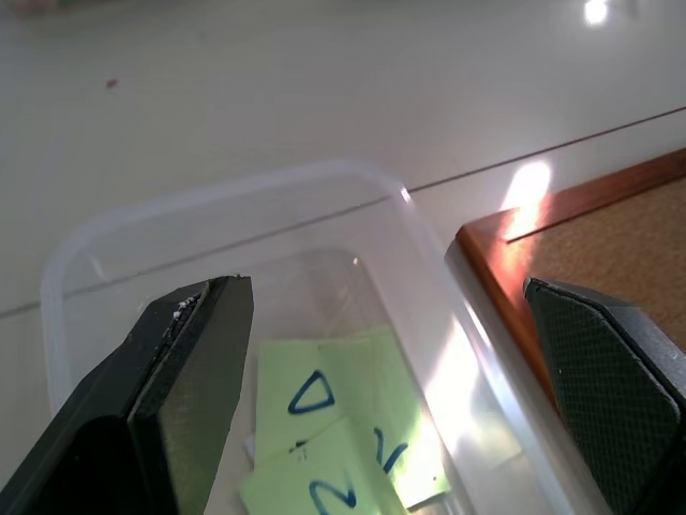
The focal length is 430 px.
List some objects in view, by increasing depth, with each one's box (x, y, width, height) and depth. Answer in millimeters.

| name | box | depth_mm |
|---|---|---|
| green sticky note | [240, 418, 165, 97] | 172 |
| green sticky note | [255, 328, 194, 179] | 185 |
| wood-framed cork board | [456, 149, 230, 251] | 236 |

